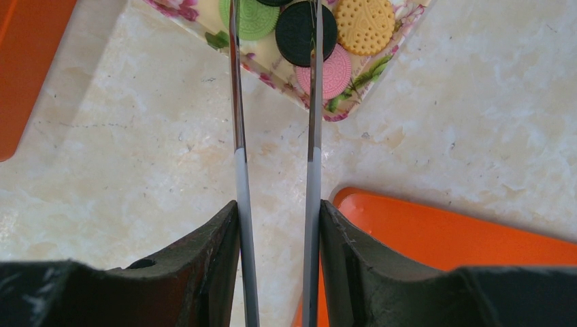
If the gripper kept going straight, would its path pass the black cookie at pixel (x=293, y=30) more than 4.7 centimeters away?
No.
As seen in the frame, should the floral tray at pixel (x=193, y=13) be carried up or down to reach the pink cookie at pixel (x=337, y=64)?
Down.
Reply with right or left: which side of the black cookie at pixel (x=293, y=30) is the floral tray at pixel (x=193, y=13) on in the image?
Left.
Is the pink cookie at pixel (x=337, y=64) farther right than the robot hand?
Yes.
